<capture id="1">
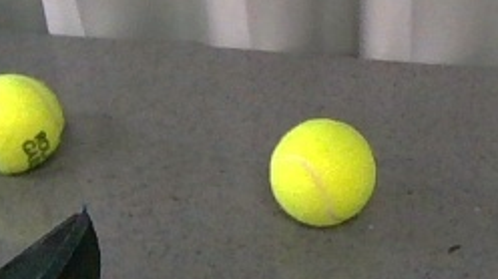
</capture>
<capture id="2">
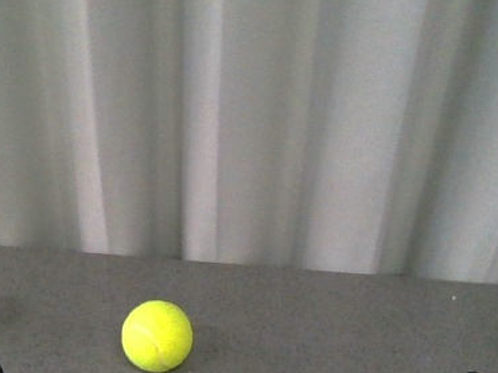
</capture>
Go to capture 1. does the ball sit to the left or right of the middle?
right
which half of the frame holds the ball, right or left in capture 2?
left
